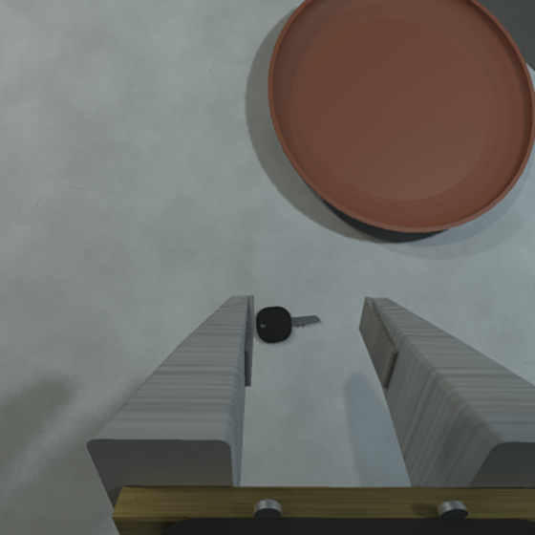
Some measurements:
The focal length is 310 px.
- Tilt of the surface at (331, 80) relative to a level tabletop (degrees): 0
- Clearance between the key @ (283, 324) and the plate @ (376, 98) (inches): 3.1
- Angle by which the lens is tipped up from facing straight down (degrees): 8
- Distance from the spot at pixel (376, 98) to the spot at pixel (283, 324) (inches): 8.0
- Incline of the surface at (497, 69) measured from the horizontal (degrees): 21
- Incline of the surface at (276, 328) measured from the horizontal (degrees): 0
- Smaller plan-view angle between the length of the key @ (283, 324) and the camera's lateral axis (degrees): 5
